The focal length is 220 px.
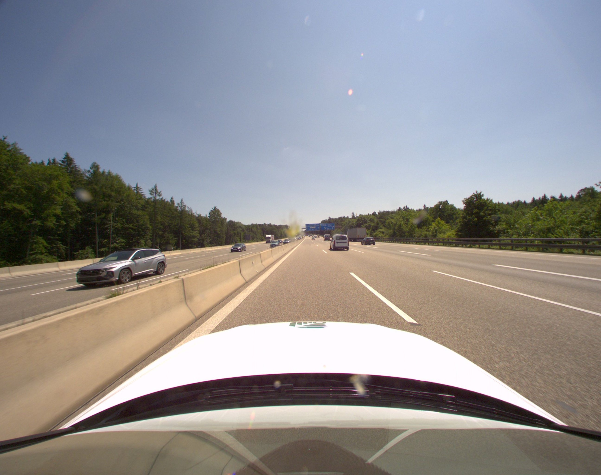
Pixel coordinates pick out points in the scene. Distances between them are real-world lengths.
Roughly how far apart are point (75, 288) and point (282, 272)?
32.3ft

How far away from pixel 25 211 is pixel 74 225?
25.9 ft

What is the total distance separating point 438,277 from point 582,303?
11.6 ft

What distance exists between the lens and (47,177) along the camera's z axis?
4128 cm

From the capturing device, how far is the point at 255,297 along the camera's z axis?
230 inches

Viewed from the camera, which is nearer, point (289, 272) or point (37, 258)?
point (289, 272)

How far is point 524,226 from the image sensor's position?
1030 inches

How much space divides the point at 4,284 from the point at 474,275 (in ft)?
84.2

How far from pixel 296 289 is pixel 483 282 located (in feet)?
19.2

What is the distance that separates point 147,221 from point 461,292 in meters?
78.8

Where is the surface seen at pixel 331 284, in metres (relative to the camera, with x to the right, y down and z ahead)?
(0.87, 1.55, 7.36)

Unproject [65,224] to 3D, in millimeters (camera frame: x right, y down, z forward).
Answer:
(-52486, -2593, 49291)

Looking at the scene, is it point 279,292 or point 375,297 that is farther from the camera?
point 279,292

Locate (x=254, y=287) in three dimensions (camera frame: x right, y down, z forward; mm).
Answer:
(-1578, 1593, 7027)

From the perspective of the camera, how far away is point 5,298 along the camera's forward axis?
363 inches

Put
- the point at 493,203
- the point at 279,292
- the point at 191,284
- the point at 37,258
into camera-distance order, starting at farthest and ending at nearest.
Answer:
the point at 37,258 > the point at 493,203 > the point at 279,292 > the point at 191,284

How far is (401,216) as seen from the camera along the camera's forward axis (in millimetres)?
63332

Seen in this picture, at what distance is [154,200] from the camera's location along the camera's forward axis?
76.3m

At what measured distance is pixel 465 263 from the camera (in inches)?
462

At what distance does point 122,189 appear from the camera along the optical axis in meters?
61.9

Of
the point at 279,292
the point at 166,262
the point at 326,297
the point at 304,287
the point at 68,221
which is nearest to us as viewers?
the point at 326,297

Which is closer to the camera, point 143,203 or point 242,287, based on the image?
point 242,287

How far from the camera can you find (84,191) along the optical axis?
59.3 m
